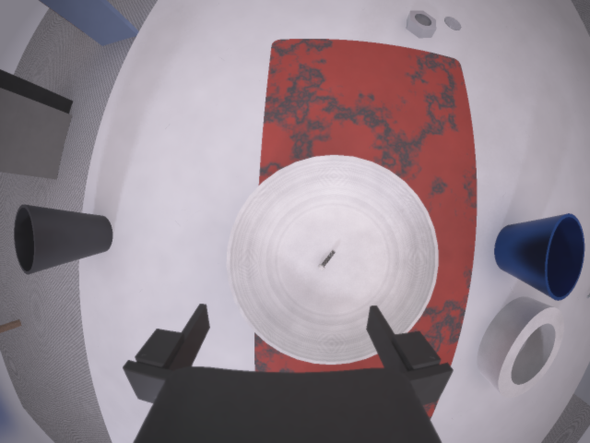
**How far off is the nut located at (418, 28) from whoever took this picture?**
About 7.4 inches.

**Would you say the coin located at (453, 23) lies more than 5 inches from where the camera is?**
Yes.

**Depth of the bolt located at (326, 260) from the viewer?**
About 8.2 inches.

